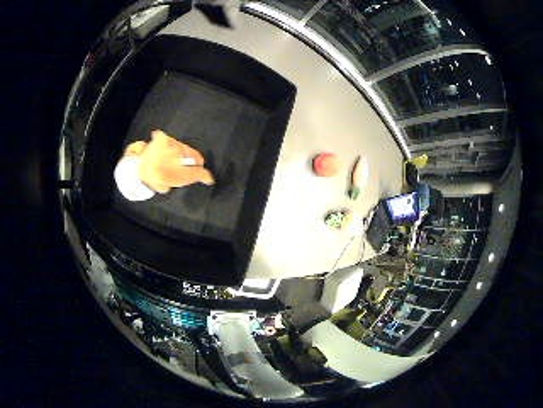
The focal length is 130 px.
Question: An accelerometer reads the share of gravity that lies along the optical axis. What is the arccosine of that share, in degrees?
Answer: 25

